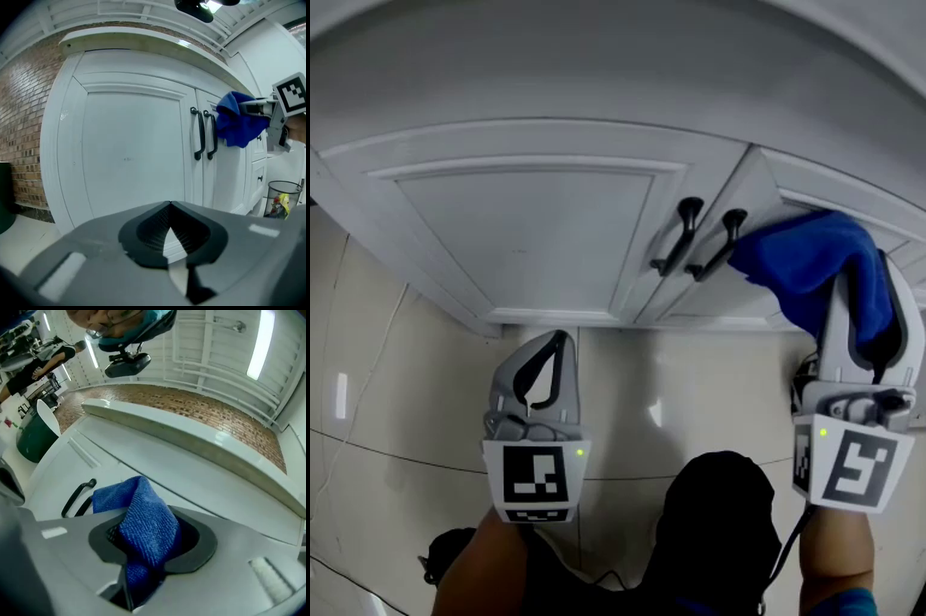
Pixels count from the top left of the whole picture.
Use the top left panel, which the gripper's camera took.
The distance from the camera to the cloth at (236, 122) comes out to 15.8cm.
The picture puts the handles at (201, 131) at a depth of 16.5cm.
The picture puts the point at (120, 168) at a depth of 15.0cm.
The handles at (201, 131) and the cloth at (236, 122) are 10.8cm apart.
The camera is separated from the point at (198, 75) by 19.0cm.
Along the camera's viewing axis, the point at (197, 107) is 18.7cm out.
